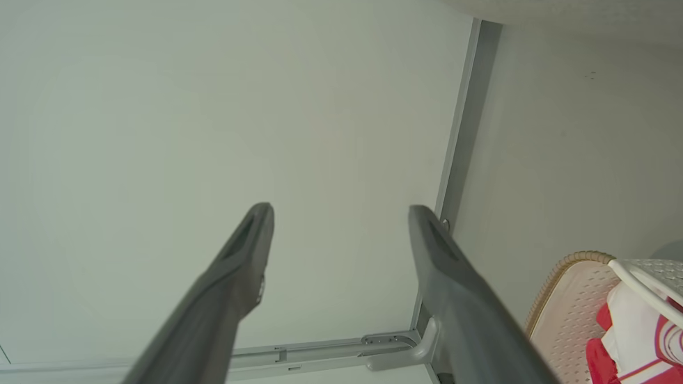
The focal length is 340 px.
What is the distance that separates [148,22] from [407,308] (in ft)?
2.614

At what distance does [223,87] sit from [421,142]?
1.193 ft

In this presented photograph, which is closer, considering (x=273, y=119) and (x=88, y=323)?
(x=273, y=119)

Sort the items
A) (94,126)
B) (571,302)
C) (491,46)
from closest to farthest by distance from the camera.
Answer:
(571,302), (94,126), (491,46)

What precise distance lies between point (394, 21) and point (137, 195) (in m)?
0.490

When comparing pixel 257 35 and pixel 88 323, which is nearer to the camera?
pixel 257 35

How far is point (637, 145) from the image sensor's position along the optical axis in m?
0.357

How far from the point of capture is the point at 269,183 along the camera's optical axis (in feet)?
1.910

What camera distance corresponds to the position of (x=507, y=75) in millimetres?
569

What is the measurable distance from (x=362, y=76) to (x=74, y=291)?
25.38 inches

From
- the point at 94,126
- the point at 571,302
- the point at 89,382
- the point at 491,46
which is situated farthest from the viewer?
the point at 89,382

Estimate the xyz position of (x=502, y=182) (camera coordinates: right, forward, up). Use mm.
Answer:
(283, 606, 16)

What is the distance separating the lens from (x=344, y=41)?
0.495 meters

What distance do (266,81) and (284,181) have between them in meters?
0.174

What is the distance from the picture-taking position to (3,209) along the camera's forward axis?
51.3 cm

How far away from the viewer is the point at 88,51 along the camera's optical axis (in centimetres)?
42.9

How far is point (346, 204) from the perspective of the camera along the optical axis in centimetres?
66.8

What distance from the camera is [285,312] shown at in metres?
0.762

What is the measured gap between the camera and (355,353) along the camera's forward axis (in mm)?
790

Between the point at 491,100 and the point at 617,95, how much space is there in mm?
241

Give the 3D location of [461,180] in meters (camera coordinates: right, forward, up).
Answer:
(0.243, 0.697, 0.023)

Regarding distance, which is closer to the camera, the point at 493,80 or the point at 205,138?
the point at 205,138

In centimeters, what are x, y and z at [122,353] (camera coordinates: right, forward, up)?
(-47.4, 71.4, -35.0)
